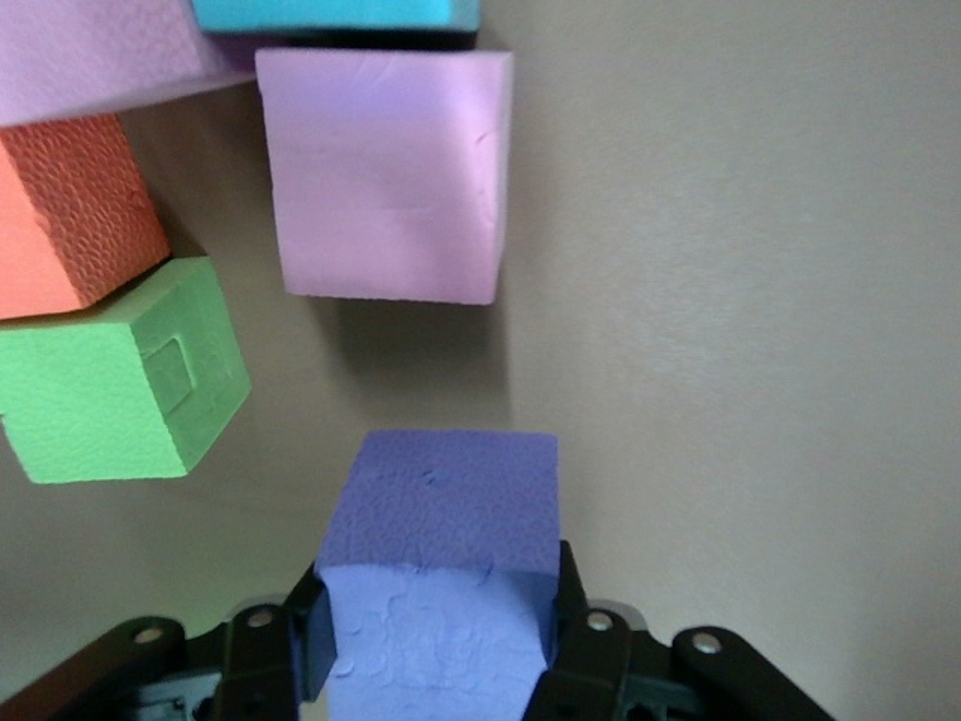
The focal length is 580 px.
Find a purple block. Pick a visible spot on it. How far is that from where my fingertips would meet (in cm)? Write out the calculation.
Where the fingertips would meet: at (448, 587), depth ≈ 16.4 cm
Purple block: at (394, 181), depth ≈ 14.8 cm
Ahead = object depth - fingertip depth = 14.8 - 16.4 = -1.6 cm
Right of the fingertips ≈ -1.3 cm
Down from the fingertips ≈ -10.9 cm
Straight-line distance = √(ahead² + right² + down²) = √((-1.6)² + (-1.3)² + (-10.9)²) = 11.1 cm
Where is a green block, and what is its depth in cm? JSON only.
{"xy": [113, 377], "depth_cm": 18.5}
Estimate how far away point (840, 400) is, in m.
0.231
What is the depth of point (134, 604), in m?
0.330
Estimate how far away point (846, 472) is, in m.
0.246
